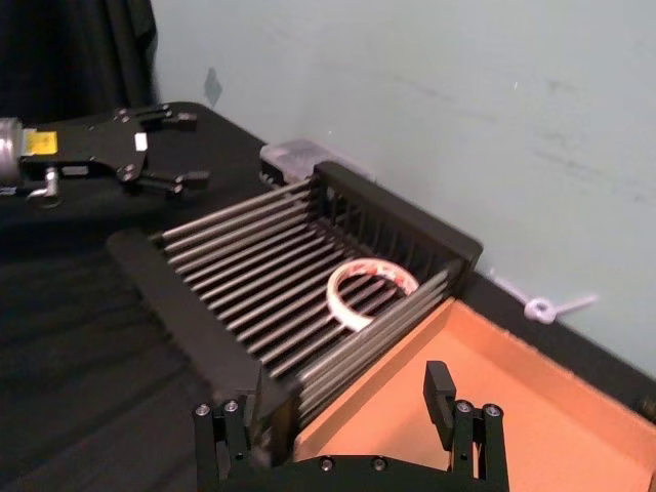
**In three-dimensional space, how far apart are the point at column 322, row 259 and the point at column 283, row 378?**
15.9 centimeters

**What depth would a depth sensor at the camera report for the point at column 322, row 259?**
46.5 centimeters

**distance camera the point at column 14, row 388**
31.6 centimeters

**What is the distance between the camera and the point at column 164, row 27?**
87.4 centimeters

